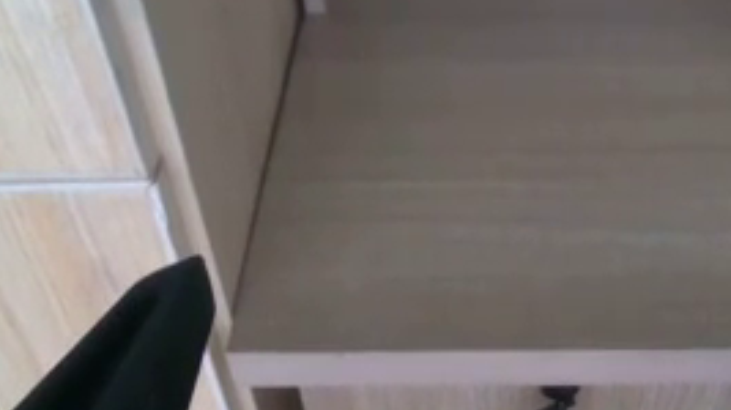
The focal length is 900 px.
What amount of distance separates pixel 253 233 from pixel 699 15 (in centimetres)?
38.2

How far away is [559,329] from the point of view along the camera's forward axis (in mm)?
465

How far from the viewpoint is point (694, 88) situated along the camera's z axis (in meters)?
0.610

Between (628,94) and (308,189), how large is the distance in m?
0.229

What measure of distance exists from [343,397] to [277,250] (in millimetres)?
93

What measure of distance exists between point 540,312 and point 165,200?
0.657ft

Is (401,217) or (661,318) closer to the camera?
(661,318)

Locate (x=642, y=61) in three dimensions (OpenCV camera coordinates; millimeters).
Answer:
(196, -101, 637)

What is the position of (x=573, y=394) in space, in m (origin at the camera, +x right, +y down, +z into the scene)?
(0.114, 0.106, 0.479)

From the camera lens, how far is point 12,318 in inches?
18.41

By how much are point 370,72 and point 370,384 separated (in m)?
0.253

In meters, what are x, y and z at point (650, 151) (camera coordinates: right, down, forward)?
(0.181, -0.033, 0.565)

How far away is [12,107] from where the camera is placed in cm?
38.1

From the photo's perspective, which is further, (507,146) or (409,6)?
(409,6)

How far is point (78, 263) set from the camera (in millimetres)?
436

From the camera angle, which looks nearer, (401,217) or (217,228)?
(217,228)

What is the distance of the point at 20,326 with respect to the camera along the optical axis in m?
0.470

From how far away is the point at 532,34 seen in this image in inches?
26.32

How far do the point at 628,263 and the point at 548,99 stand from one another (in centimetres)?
15.7

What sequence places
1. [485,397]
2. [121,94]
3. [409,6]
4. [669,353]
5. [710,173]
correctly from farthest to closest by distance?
1. [409,6]
2. [710,173]
3. [485,397]
4. [669,353]
5. [121,94]

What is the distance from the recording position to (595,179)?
550 millimetres

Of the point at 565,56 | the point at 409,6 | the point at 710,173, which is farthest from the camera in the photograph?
the point at 409,6

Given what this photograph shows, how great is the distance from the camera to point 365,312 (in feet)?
1.588
